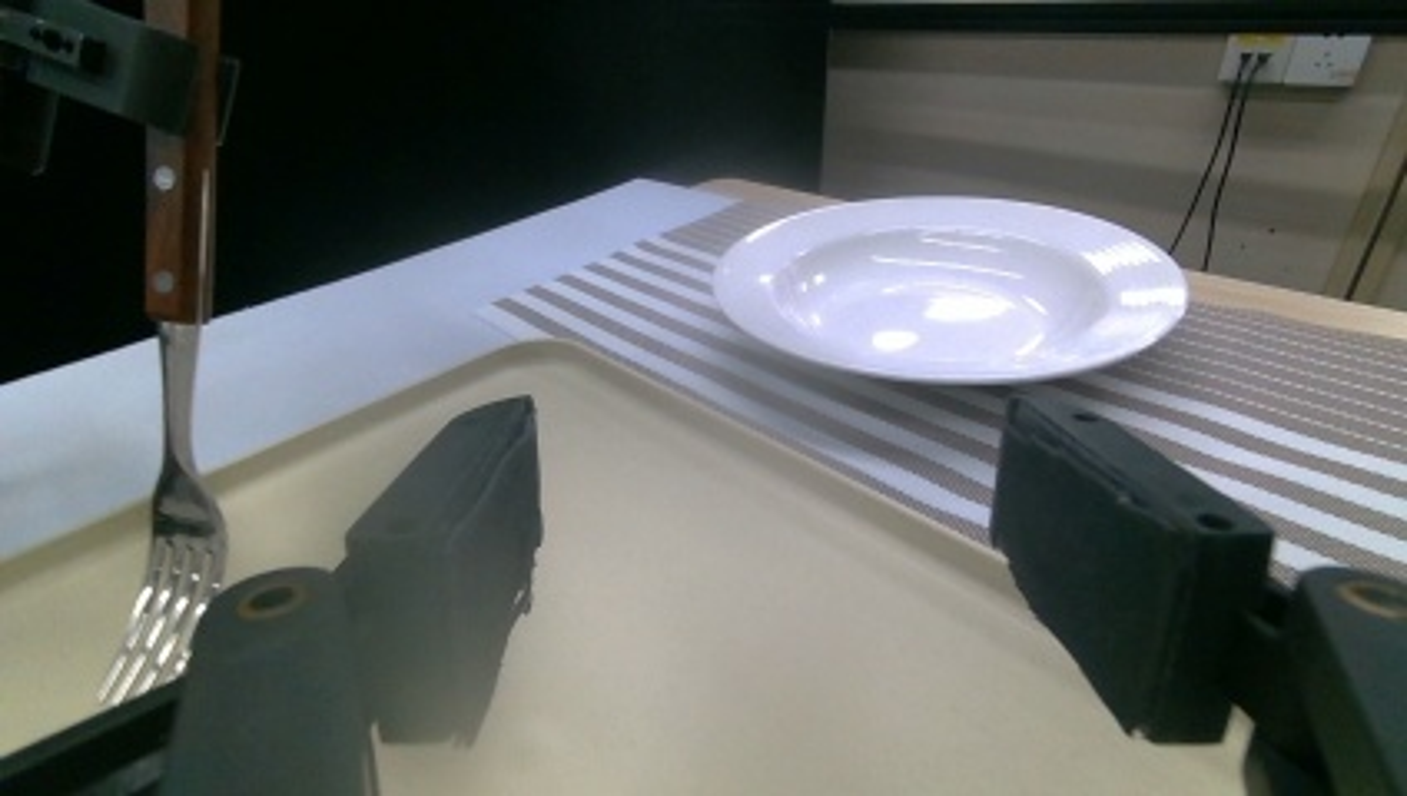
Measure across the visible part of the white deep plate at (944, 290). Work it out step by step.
Real size ≈ 20.2 cm
Edge pixels: (715, 291), (1186, 291)
Size in the image = 1186 - 715 = 471 px
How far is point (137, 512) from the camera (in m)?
0.270
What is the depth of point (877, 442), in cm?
28.8
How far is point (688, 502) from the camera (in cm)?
26.4
